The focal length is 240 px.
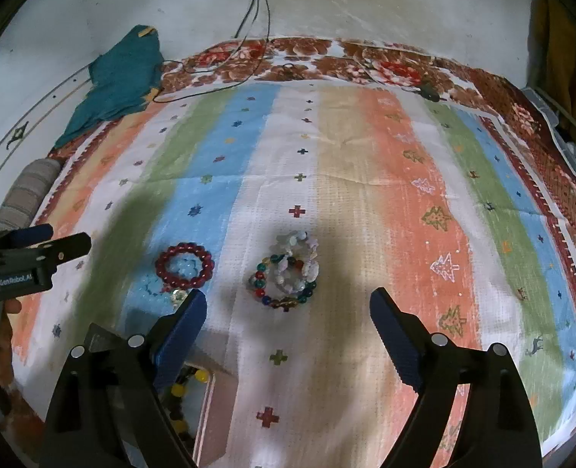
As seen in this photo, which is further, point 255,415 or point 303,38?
point 303,38

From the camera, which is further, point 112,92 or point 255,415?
point 112,92

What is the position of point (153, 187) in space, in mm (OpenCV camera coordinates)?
(-229, -79, 349)

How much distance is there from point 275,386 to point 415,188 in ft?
1.023

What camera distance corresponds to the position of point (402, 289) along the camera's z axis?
230 mm

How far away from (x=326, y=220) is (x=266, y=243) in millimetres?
78

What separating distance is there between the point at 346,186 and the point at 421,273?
0.502ft

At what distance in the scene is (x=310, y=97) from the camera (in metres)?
0.498

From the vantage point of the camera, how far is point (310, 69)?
60.0 cm

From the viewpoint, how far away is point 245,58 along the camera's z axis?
685mm

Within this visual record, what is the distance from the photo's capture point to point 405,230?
270mm

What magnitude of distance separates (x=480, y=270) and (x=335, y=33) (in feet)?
2.974

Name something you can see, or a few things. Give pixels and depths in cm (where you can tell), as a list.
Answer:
- striped cloth [331,166]: 33.8 cm
- translucent white bead bracelet [298,250]
- multicoloured bead bracelet [283,285]

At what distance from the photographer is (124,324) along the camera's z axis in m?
0.217

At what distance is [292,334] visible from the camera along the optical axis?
0.692 ft

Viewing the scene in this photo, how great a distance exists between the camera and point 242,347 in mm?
207

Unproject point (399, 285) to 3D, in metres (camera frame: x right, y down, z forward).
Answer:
(0.122, 0.056, 0.233)

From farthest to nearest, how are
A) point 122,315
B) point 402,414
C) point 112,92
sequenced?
point 112,92 > point 122,315 > point 402,414
